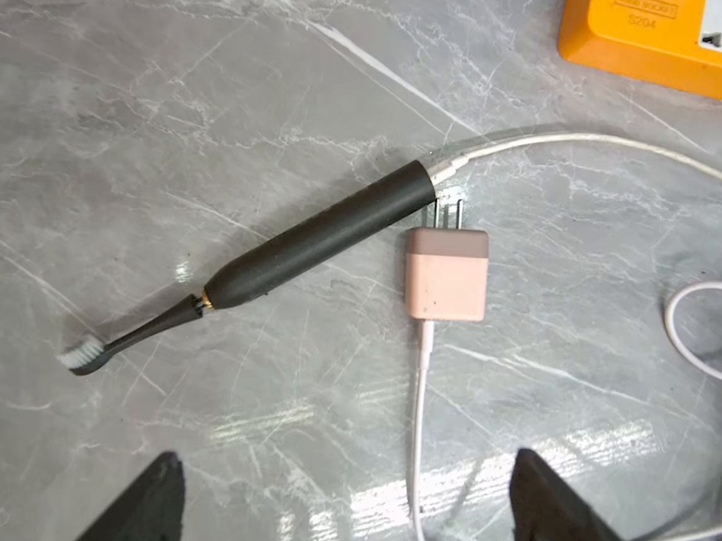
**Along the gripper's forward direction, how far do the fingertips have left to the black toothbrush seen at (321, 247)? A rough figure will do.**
6 inches

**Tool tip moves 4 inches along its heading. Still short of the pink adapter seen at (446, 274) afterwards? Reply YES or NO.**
YES

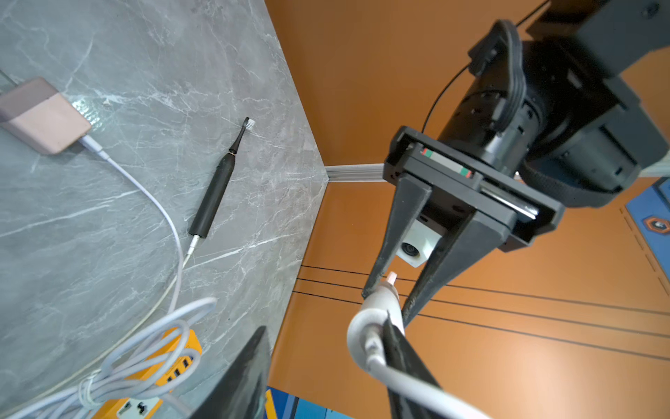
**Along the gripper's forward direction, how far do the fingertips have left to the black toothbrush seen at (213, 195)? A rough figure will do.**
10 inches

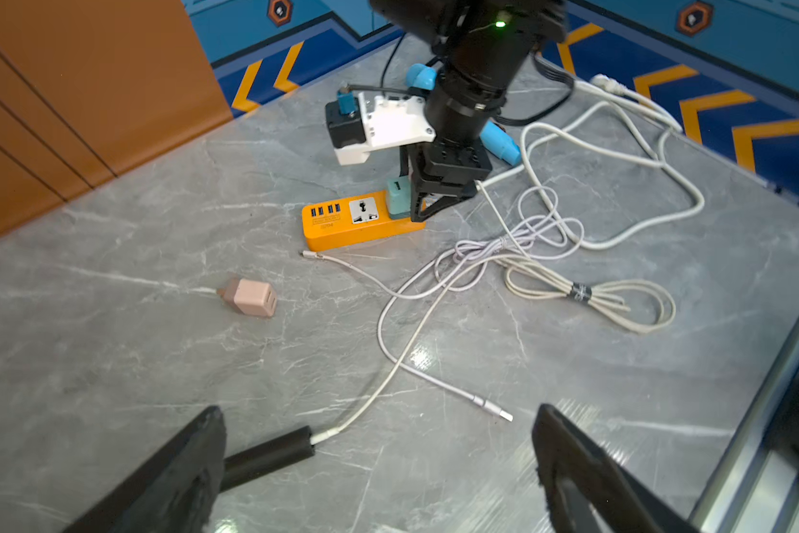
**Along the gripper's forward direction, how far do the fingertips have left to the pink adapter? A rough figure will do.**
9 inches

